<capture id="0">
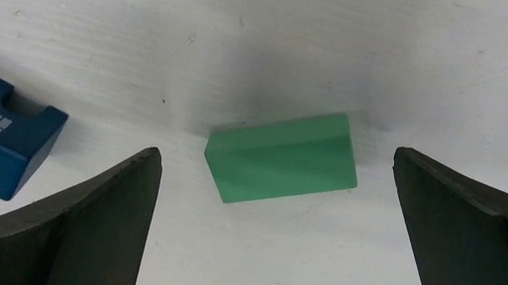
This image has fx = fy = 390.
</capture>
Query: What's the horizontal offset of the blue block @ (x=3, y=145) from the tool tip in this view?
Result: Left 100 mm.
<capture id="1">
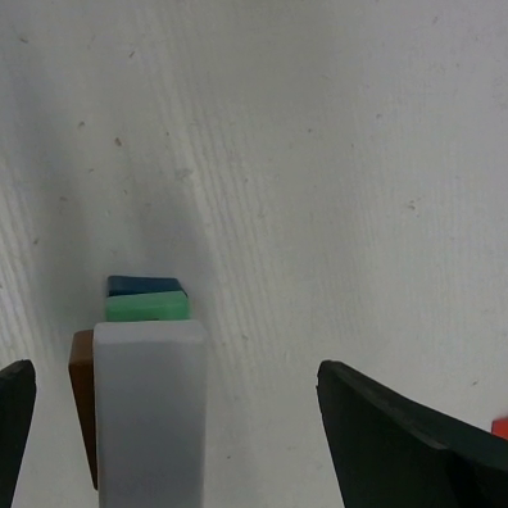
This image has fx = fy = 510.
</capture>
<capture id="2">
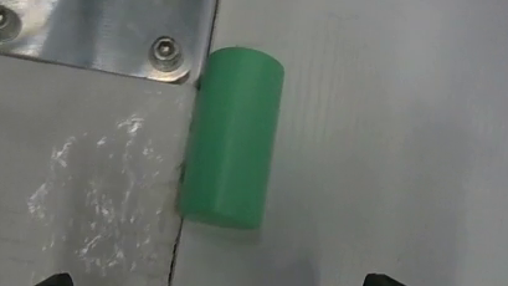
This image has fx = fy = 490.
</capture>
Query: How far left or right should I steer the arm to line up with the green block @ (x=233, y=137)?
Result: Right 4 mm.
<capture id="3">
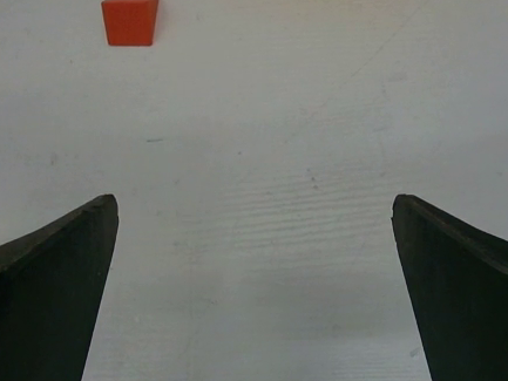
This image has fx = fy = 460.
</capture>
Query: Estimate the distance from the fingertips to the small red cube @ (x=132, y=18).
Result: 187 mm.
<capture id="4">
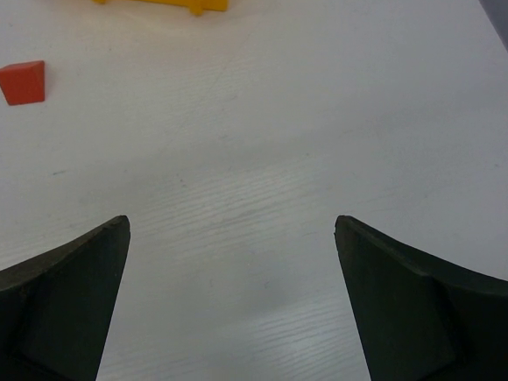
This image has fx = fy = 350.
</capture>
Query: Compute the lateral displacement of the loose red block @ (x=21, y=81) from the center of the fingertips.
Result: Left 172 mm.
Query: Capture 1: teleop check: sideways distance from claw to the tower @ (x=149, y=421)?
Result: Left 8 mm.
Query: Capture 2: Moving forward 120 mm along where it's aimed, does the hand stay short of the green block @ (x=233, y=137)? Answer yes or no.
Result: No.
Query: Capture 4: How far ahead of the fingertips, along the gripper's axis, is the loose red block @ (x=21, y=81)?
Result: 150 mm.
